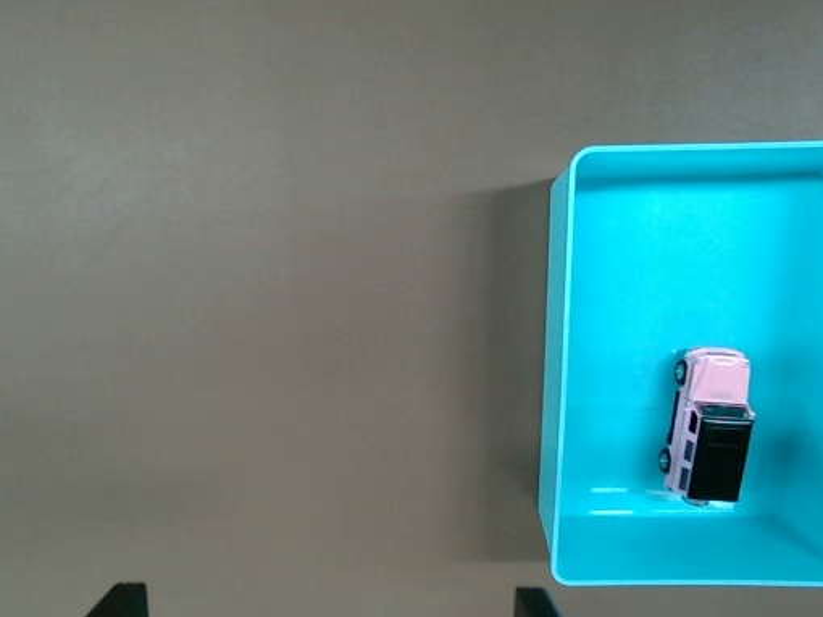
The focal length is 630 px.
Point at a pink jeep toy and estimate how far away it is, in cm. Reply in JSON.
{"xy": [702, 461], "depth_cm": 50.2}
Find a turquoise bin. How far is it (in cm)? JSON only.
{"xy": [746, 246], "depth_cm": 51.5}
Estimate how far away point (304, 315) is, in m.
0.547
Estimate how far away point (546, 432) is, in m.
0.526
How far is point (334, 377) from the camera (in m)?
0.557
